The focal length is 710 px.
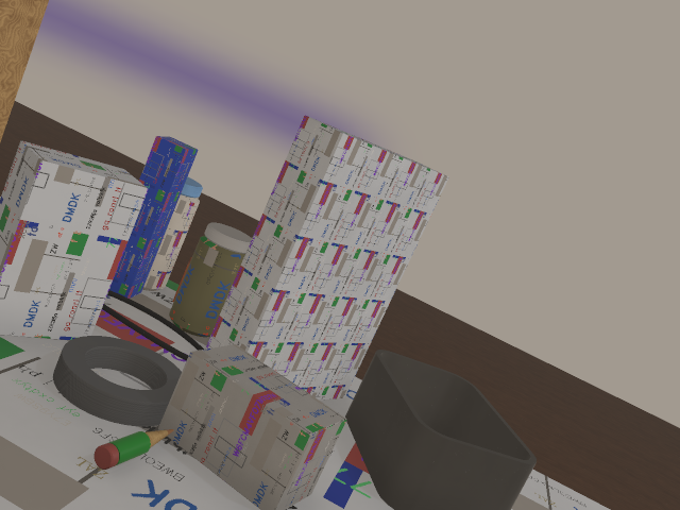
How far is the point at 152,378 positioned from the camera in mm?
676

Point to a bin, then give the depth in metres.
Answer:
[428,456], 0.642 metres

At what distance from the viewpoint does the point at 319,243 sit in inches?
27.15

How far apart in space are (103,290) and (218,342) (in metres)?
0.12

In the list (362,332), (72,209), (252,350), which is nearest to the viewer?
(72,209)

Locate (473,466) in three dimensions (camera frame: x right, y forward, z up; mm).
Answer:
(123, 653, -196)

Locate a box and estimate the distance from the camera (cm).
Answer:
(327,257), 70.9 cm

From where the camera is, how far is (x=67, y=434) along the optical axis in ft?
1.80

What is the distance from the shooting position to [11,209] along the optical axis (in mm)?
632

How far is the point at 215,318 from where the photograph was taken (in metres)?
0.84

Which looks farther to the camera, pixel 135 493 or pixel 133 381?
pixel 133 381

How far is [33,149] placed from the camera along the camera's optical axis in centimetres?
63.0

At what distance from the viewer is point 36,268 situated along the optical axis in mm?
643

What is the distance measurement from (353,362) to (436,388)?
103mm

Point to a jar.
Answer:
[208,278]

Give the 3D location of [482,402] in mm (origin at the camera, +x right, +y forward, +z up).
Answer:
(162, 799, -166)

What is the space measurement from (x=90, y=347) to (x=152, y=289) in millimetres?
274

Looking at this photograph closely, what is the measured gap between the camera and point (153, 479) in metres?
0.54

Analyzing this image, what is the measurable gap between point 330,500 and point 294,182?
0.958 ft
